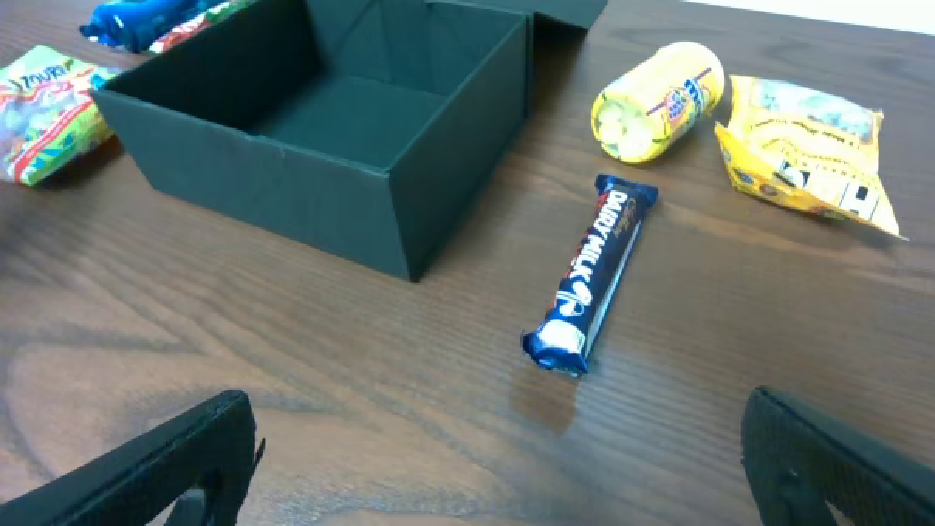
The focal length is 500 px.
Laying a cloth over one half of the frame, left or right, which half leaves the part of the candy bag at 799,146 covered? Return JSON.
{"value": "right"}
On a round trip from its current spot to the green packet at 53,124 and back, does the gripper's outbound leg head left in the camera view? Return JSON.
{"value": "yes"}
